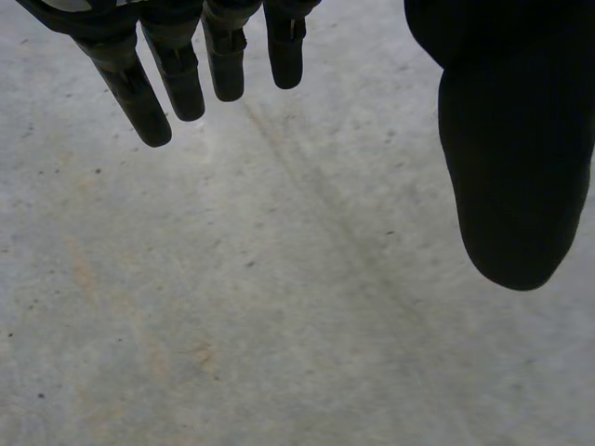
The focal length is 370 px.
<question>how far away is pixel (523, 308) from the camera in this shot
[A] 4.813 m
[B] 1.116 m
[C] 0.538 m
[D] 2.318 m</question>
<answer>C</answer>
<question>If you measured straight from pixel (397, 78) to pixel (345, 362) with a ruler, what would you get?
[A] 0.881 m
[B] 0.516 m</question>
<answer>B</answer>
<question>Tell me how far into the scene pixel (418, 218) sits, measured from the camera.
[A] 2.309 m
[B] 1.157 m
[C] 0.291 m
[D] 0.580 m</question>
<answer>D</answer>
